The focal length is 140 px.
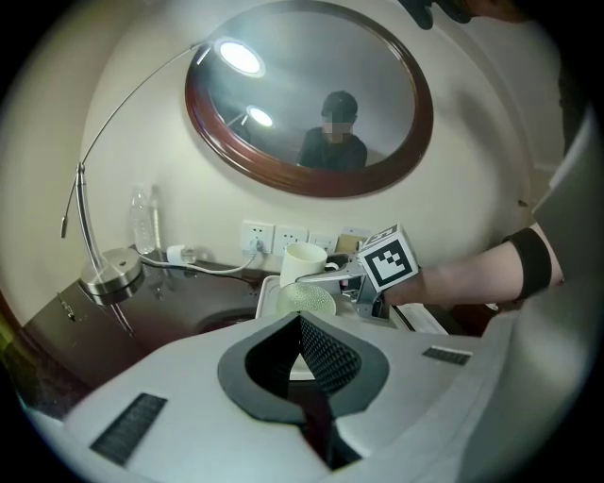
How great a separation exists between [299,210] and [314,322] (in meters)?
0.330

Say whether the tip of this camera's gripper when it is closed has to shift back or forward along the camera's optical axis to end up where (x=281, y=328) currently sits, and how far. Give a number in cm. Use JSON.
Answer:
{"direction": "back", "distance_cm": 3.0}

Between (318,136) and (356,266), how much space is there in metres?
0.327

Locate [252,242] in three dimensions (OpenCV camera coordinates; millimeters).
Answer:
(-133, 11, 398)

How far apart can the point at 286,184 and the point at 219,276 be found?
0.989 feet

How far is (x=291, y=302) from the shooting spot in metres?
0.176

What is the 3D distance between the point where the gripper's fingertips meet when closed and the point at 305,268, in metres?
0.119

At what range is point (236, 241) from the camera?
15.75 inches

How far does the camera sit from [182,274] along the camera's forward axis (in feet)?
1.028

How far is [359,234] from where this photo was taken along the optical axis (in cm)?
42.4

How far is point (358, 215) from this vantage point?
40.5 centimetres

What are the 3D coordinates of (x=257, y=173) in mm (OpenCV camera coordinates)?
(-101, -161, 321)

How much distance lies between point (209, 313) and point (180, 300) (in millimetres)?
78

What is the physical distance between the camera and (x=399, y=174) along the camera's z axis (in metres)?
0.350

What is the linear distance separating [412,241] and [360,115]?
46.2cm

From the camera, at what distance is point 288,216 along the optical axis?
15.38 inches

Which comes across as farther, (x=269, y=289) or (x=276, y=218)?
(x=276, y=218)

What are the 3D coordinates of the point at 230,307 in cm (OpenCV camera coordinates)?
(-14.4, 14.4, 26.8)

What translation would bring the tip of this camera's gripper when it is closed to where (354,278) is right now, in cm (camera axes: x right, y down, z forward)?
(7.6, 0.7, 9.4)

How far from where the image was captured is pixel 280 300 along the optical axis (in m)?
0.175

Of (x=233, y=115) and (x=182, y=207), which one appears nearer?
(x=233, y=115)

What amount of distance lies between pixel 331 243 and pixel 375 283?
9.60 inches

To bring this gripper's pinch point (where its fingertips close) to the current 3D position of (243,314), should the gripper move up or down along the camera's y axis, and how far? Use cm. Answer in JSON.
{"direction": "down", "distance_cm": 10.0}

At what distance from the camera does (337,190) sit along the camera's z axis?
353mm
